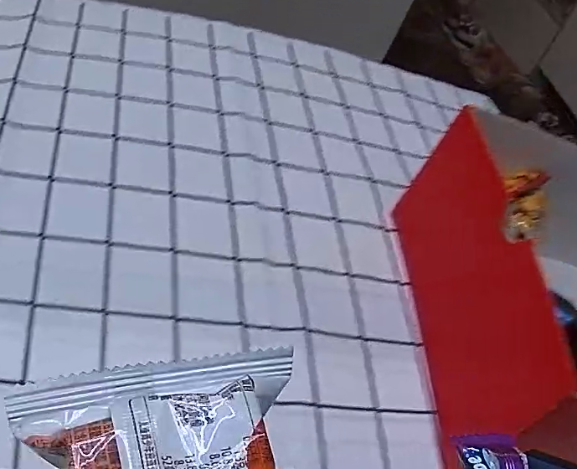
The camera's distance to the surface at (x=150, y=24) comes out to 47.5cm.
Given the surface at (x=426, y=405) and the surface at (x=250, y=106), the farther one from the lens is the surface at (x=250, y=106).
Looking at the surface at (x=378, y=334) and the surface at (x=105, y=437), the camera sits closer to the surface at (x=105, y=437).
